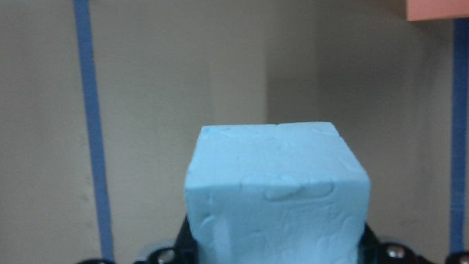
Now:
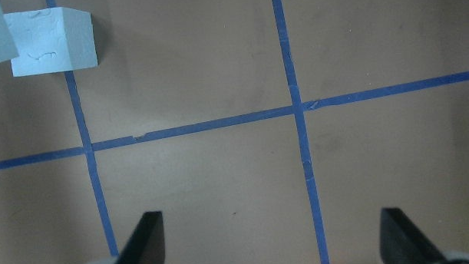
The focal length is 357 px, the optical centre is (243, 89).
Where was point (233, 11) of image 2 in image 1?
[384, 151]
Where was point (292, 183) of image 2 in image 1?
out of view
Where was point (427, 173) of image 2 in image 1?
out of view
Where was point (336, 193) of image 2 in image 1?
out of view
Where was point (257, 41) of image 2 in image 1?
[413, 202]
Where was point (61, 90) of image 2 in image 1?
[82, 223]
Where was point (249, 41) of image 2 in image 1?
[399, 200]
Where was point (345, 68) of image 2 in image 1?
out of view
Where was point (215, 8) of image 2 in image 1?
[355, 142]
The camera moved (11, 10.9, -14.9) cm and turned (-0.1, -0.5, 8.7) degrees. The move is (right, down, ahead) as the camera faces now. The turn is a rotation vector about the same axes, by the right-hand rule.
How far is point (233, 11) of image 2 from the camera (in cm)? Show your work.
In image 1: (384, 151)
Lens distortion: small
Without the rotation = (384, 151) rotated by (0.1, 0.5, -8.7) degrees = (395, 128)
Parallax in x = 395 − 233 = 162 px
Pixels from centre = 395 − 243 = 152 px
Depth = (focal length × move right − pixels from centre × move ahead) ÷ parallax = (357 × 11 − 152 × (-14.9)) ÷ 162 = (3927 − (-2264.8)) ÷ 162 = 6191.8 ÷ 162 = 38.2 cm
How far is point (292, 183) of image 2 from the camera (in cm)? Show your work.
In image 1: out of view, so can't triangulate
Depth ≈ 40.6 cm
